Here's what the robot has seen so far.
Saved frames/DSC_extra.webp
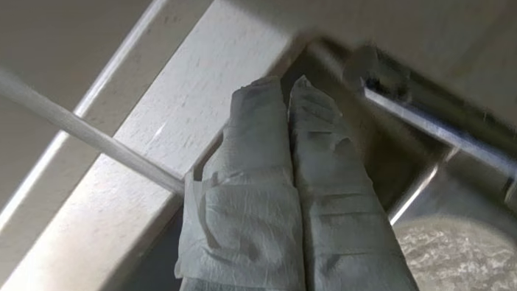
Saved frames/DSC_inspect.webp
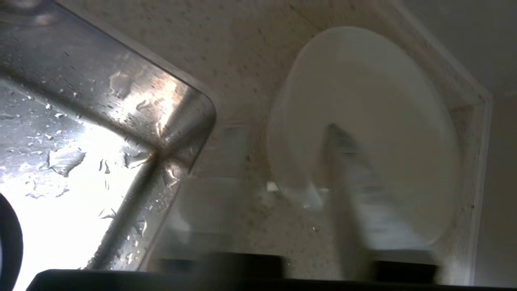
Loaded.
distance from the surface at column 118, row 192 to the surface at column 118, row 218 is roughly 3 cm
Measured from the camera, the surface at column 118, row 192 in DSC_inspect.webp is 29 cm away.
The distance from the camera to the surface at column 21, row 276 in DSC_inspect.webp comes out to 24 cm.
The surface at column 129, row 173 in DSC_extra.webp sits 40 cm from the camera.
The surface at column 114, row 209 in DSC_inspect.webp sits 29 cm from the camera.
